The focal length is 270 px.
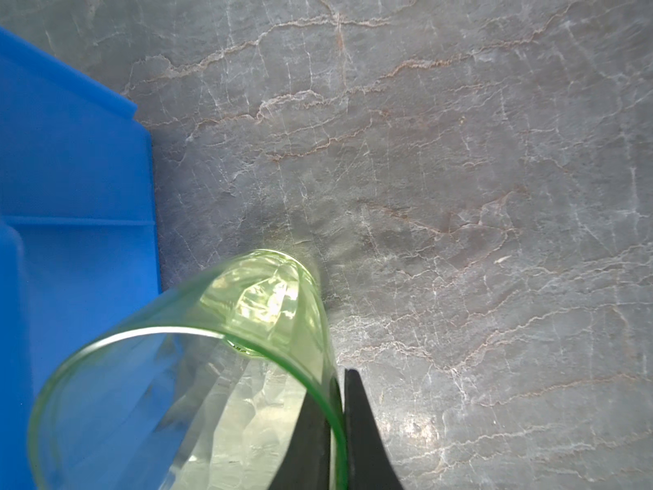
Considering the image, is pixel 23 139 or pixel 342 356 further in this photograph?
pixel 342 356

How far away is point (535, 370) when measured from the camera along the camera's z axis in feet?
0.48

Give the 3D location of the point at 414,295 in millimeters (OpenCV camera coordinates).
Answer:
(51, 27, 156)

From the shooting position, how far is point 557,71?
0.446ft

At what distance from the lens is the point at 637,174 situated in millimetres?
132

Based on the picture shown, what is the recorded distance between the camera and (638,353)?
13.7 cm

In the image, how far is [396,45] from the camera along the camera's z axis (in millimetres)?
150

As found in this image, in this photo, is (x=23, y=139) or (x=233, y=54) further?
(x=233, y=54)

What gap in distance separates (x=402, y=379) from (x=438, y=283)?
56mm

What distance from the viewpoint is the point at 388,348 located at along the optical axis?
160 mm

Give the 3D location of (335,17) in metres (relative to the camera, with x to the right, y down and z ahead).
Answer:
(0.005, -0.124, 0.155)

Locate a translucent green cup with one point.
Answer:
[274,297]

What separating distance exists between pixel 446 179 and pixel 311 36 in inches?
4.37

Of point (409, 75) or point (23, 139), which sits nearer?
point (23, 139)

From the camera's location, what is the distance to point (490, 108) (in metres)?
0.14

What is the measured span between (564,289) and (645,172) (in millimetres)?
67

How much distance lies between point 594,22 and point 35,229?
0.875 feet

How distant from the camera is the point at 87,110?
0.435ft
